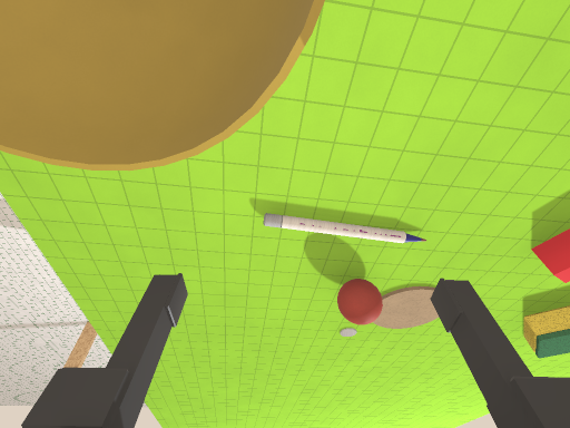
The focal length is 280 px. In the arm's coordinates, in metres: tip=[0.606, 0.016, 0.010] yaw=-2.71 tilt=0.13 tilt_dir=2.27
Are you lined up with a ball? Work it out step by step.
Ball: at (360, 301)
Going straight down, the gripper lands at: (296, 153)
Error right in the image ≈ 0.061 m
Error up in the image ≈ -0.134 m
Image right, in the arm's axes = (cos(yaw), sin(yaw)) = (cos(-2.71), sin(-2.71)) = (-0.908, -0.418)
Image up, in the arm's axes = (-sin(yaw), cos(yaw)) = (0.418, -0.908)
Move = error right × image right + error up × image up = 0.061 × (-0.908, -0.418) + (-0.134) × (0.418, -0.908) = (-0.111, 0.096) m
Goal = tip + move = (0.606, 0.016) + (-0.111, 0.096) = (0.495, 0.112) m
Distance to move = √((-0.111)² + 0.096²) = 0.147 m
Lined up (within 0.02 m)? 0.147 ≥ 0.02, so no
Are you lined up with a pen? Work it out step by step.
Pen: at (338, 229)
Going straight down, the gripper lands at: (296, 153)
Error right in the image ≈ 0.036 m
Error up in the image ≈ -0.064 m
Image right, in the arm's axes = (cos(yaw), sin(yaw)) = (cos(-2.71), sin(-2.71)) = (-0.908, -0.418)
Image up, in the arm's axes = (-sin(yaw), cos(yaw)) = (0.418, -0.908)
Move = error right × image right + error up × image up = 0.036 × (-0.908, -0.418) + (-0.064) × (0.418, -0.908) = (-0.059, 0.043) m
Goal = tip + move = (0.606, 0.016) + (-0.059, 0.043) = (0.547, 0.059) m
Distance to move = √((-0.059)² + 0.043²) = 0.073 m
Lined up (within 0.02 m)? 0.073 ≥ 0.02, so no
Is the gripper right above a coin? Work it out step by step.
Coin: at (347, 332)
Going straight down, the gripper lands at: (296, 153)
Error right in the image ≈ 0.076 m
Error up in the image ≈ -0.263 m
Image right, in the arm's axes = (cos(yaw), sin(yaw)) = (cos(-2.71), sin(-2.71)) = (-0.908, -0.418)
Image up, in the arm's axes = (-sin(yaw), cos(yaw)) = (0.418, -0.908)
Move = error right × image right + error up × image up = 0.076 × (-0.908, -0.418) + (-0.263) × (0.418, -0.908) = (-0.179, 0.207) m
Goal = tip + move = (0.606, 0.016) + (-0.179, 0.207) = (0.427, 0.223) m
Distance to move = √((-0.179)² + 0.207²) = 0.274 m
Lined up (within 0.02 m)? 0.274 ≥ 0.02, so no
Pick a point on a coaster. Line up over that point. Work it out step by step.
Coaster: at (406, 308)
Going straight down, the gripper lands at: (296, 153)
Error right in the image ≈ 0.134 m
Error up in the image ≈ -0.199 m
Image right, in the arm's axes = (cos(yaw), sin(yaw)) = (cos(-2.71), sin(-2.71)) = (-0.908, -0.418)
Image up, in the arm's axes = (-sin(yaw), cos(yaw)) = (0.418, -0.908)
Move = error right × image right + error up × image up = 0.134 × (-0.908, -0.418) + (-0.199) × (0.418, -0.908) = (-0.205, 0.125) m
Goal = tip + move = (0.606, 0.016) + (-0.205, 0.125) = (0.401, 0.141) m
Distance to move = √((-0.205)² + 0.125²) = 0.240 m
Already lined up (within 0.02 m)? 0.240 ≥ 0.02, so no
